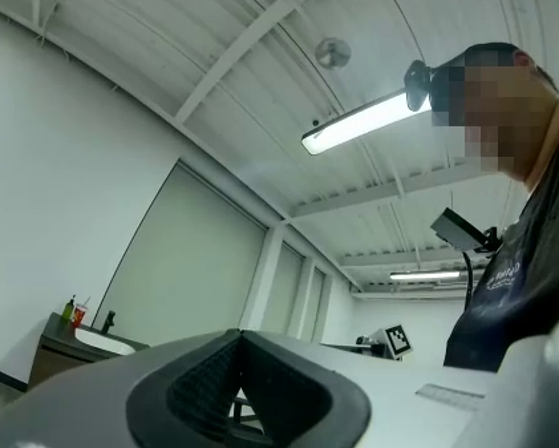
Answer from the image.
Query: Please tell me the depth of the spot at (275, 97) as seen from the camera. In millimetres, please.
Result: It's roughly 1582 millimetres from the lens.
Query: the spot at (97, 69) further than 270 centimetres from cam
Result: No.
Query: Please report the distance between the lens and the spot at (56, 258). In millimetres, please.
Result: Close to 860 millimetres.
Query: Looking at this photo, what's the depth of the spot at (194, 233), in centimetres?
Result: The spot at (194, 233) sits about 199.5 centimetres away.
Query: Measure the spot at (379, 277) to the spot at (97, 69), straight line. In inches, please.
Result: ~227.4 inches
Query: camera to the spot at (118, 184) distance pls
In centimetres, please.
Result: It's roughly 131.8 centimetres from the lens.
